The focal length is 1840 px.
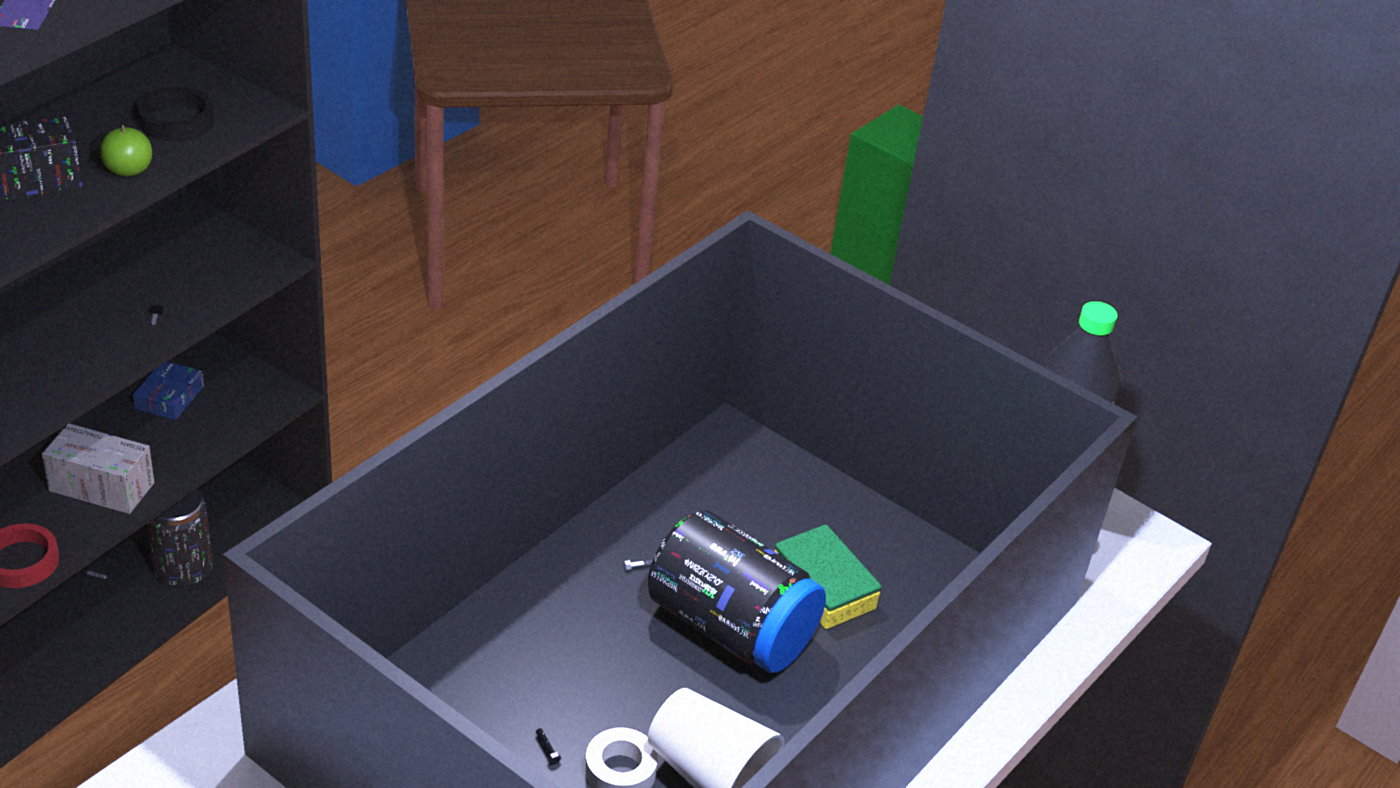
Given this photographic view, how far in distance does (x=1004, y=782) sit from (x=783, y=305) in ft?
3.30

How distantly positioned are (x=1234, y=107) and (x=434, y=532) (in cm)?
85.7

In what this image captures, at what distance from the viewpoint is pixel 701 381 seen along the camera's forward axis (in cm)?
172.0

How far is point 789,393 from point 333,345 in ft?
5.60

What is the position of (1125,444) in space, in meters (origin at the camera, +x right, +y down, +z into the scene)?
(0.346, 0.041, 1.494)

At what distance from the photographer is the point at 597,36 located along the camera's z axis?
3255mm

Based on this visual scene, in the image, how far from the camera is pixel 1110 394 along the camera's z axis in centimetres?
162.4

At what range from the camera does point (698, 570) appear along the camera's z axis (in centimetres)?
149.9

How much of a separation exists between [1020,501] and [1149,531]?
0.590 ft

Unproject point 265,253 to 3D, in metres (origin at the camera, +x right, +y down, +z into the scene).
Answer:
(-0.617, -0.200, 2.609)

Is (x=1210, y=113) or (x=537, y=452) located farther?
(x=1210, y=113)

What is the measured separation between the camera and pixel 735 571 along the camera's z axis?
4.891 ft

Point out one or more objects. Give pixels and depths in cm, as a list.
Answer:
- jar (736,591): 148.3 cm

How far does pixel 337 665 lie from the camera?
1244 mm

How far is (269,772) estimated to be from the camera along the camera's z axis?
1.40m

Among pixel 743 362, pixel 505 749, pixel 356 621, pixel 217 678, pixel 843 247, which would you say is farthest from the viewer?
pixel 843 247

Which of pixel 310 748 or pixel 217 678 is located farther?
pixel 217 678

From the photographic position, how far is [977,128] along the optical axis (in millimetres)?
1949
